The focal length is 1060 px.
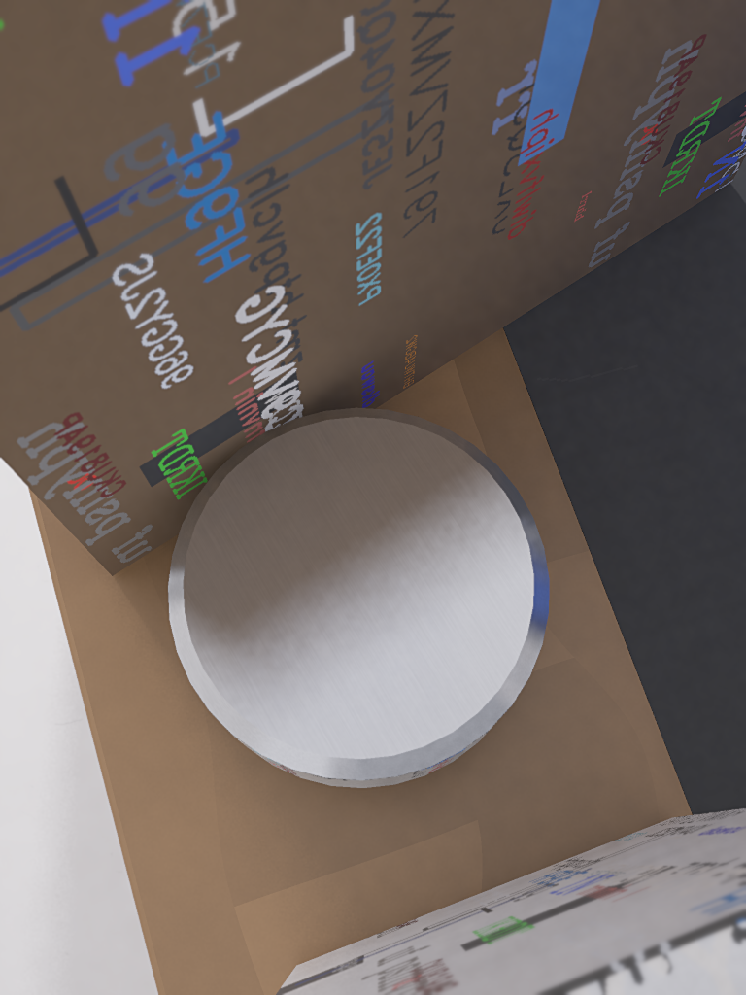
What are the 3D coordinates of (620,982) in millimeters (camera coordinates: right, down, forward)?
(22, 43, 95)

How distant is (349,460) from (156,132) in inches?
4.32

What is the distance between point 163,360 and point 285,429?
0.182 feet

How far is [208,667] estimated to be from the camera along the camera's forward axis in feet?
0.746

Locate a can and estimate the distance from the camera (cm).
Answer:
[358,596], 23.2 cm

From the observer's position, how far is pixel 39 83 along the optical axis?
12.4cm

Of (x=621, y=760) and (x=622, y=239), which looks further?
(x=622, y=239)

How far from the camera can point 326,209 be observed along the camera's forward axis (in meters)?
0.186

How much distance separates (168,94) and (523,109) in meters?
0.083

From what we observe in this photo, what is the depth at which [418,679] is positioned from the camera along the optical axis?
226 mm

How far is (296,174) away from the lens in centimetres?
17.1

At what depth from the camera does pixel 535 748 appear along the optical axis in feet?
0.840

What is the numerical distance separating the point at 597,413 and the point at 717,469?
0.034m

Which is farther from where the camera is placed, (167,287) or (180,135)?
(167,287)

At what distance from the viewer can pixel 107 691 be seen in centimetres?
26.1

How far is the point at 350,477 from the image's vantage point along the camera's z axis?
0.791ft

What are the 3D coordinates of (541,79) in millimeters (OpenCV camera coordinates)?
(31, -76, 193)

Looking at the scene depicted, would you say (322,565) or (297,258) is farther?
(322,565)
